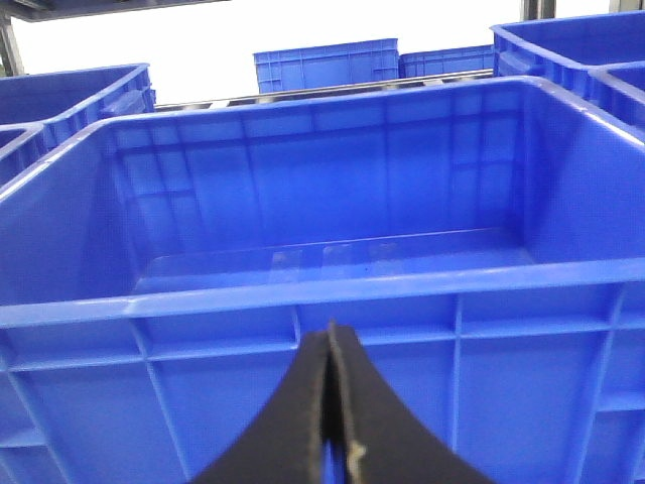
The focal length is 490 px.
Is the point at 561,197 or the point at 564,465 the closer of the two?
the point at 564,465

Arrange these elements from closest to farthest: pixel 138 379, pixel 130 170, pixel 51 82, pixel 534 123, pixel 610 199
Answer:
1. pixel 138 379
2. pixel 610 199
3. pixel 534 123
4. pixel 130 170
5. pixel 51 82

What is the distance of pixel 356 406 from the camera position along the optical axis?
80 millimetres

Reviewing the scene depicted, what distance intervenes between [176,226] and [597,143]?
0.397 meters

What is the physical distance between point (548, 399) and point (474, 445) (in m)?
0.043

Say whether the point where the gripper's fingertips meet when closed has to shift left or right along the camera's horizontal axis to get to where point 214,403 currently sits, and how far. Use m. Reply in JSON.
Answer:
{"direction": "left", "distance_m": 0.053}

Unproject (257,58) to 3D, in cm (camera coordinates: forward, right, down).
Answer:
(138.9, -19.2, -48.3)

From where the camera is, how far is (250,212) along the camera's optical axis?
0.519 meters

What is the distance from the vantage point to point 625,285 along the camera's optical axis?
0.639ft

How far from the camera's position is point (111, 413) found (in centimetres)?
23.6

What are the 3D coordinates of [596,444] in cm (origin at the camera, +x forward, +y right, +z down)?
(24.4, 13.2, 10.4)

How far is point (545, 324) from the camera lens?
20.5 centimetres

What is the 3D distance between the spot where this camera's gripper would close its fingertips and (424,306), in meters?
0.095

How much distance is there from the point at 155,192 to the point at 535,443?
41.3cm

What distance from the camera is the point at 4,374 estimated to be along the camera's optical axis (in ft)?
0.721

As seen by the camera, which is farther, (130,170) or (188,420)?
(130,170)

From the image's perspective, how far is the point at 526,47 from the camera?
59.2 centimetres

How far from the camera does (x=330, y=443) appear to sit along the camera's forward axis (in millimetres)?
100

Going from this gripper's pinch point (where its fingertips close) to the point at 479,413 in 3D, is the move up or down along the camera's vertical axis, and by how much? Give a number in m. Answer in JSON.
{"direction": "down", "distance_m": 0.053}

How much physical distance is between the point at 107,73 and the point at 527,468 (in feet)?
2.541

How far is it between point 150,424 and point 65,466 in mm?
51

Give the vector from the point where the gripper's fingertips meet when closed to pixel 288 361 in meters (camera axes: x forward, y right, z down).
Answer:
(0.100, -0.017, 0.025)

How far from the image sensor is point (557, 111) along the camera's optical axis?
399 millimetres

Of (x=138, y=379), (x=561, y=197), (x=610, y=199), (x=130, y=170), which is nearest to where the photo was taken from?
(x=138, y=379)

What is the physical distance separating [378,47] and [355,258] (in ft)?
3.382

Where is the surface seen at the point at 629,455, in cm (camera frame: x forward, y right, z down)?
(24.6, 15.0, 11.1)
